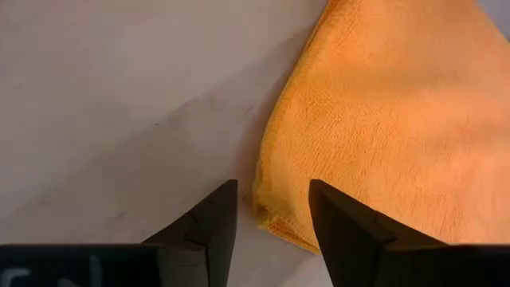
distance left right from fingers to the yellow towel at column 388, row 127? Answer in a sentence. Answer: It comes to 6.8 cm right.
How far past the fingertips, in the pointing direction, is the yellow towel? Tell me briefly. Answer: Around 4.8 cm to go.
